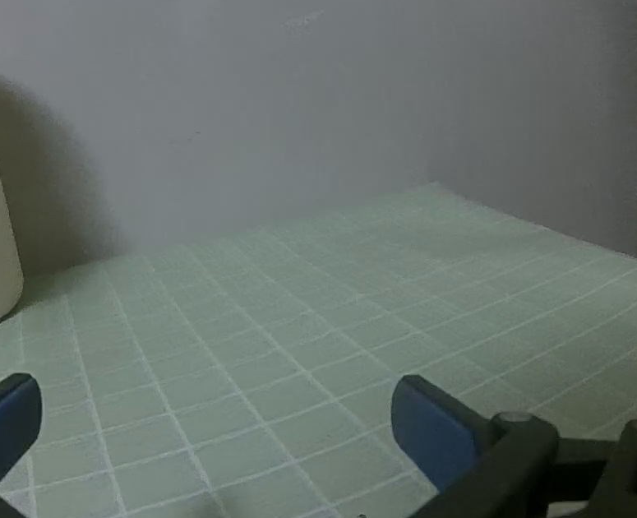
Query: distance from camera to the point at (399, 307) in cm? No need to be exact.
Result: Around 40 cm.
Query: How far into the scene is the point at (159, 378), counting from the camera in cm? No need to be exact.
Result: It's roughly 34 cm from the lens.
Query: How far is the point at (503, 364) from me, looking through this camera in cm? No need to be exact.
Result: Its depth is about 32 cm.
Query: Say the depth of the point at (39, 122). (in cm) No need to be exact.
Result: Around 51 cm.
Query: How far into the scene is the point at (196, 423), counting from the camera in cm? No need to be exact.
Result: The point at (196, 423) sits about 29 cm away.
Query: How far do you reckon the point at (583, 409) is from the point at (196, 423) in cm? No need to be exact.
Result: My estimate is 19 cm.
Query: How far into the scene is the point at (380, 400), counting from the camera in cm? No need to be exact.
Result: 30 cm or so.
